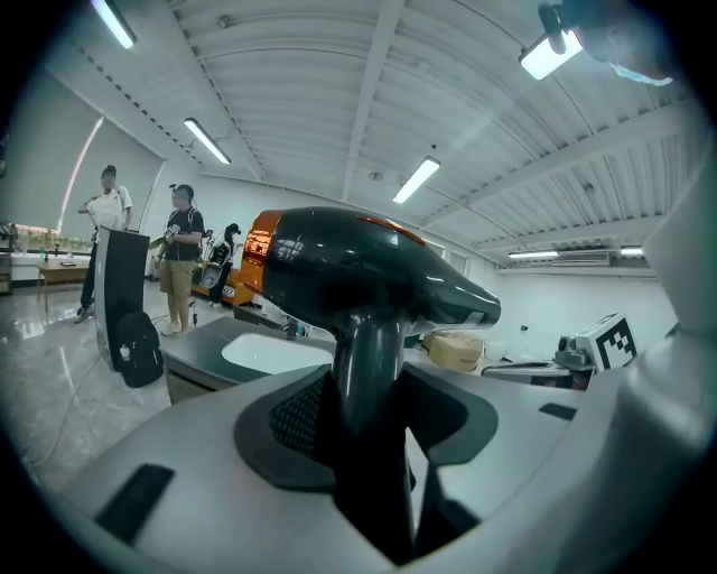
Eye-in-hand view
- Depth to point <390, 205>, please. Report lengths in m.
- I'd say 3.41 metres.
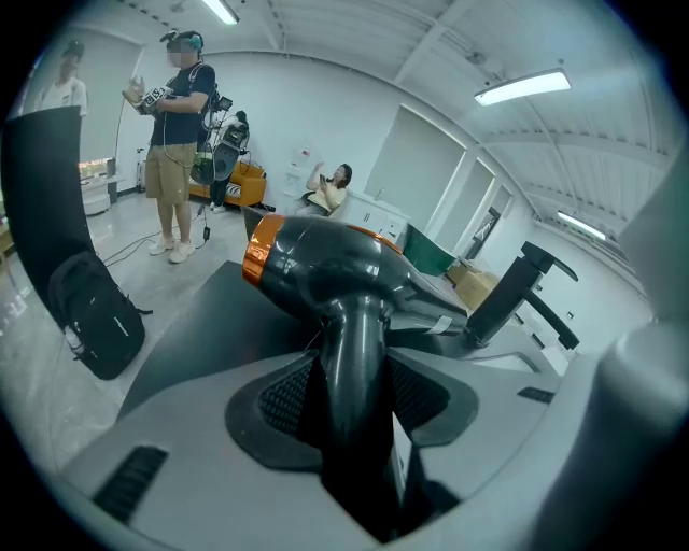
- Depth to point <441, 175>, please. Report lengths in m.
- I'd say 2.56 metres.
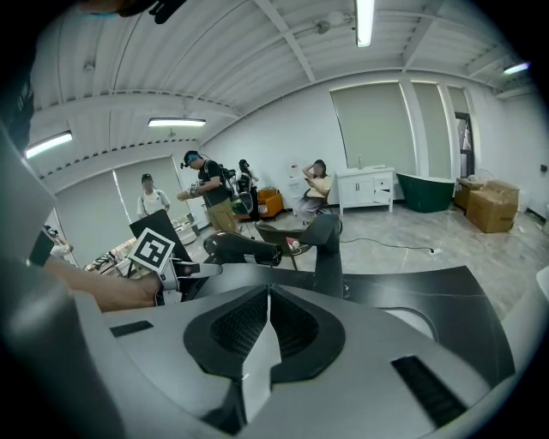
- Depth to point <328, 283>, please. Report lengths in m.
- I'd say 0.17 metres.
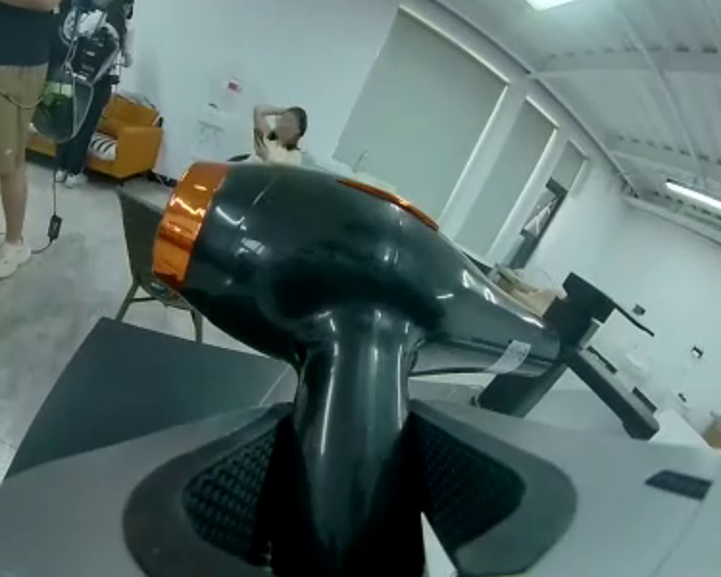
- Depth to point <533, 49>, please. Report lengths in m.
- I'd say 2.24 metres.
